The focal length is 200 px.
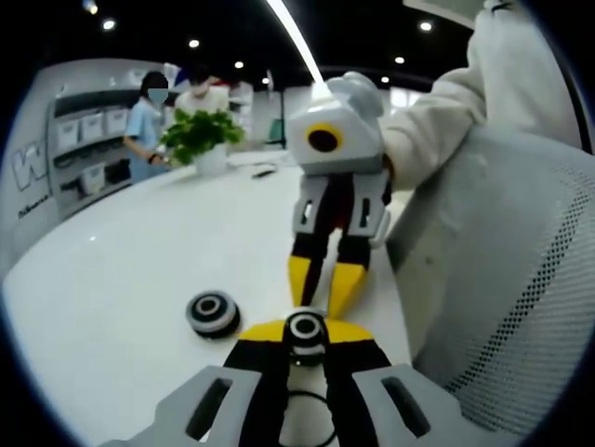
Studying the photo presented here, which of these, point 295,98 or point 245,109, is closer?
point 245,109

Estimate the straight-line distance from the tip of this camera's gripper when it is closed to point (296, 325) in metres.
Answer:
0.011

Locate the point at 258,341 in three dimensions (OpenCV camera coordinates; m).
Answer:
(-0.020, 0.052, 0.079)

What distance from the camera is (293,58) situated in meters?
3.199

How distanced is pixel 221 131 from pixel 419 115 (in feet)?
2.252

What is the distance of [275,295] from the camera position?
0.564 ft

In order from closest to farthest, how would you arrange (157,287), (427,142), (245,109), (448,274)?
1. (448,274)
2. (157,287)
3. (427,142)
4. (245,109)

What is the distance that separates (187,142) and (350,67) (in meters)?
4.515

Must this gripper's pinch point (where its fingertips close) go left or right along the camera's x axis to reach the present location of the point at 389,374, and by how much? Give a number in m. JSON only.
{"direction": "right", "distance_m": 0.027}

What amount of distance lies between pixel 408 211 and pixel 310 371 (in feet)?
0.748

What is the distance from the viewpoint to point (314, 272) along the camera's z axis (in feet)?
0.530

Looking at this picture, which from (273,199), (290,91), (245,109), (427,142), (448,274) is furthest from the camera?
(290,91)

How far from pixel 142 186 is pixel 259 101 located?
4.632m

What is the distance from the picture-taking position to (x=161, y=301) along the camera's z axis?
150mm

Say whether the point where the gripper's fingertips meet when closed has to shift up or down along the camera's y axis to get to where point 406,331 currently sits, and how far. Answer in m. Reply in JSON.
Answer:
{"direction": "down", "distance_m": 0.024}

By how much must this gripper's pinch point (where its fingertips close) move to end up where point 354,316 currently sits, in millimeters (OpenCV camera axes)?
(40, 14, 33)

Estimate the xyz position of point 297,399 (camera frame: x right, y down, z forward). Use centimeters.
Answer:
(-0.3, 10.3, 8.7)

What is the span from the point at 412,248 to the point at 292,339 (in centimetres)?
18.3

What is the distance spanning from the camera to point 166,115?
1.836m

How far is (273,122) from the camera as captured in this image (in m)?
1.835

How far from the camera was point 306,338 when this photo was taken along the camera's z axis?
11.1 cm

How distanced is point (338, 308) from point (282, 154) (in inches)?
54.05

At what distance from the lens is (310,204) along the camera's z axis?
0.598ft

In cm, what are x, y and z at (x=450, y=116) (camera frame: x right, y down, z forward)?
(18.8, -14.1, 16.7)

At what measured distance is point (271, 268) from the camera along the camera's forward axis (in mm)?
207

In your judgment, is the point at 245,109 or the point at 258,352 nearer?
the point at 258,352

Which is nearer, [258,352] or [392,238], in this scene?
[258,352]
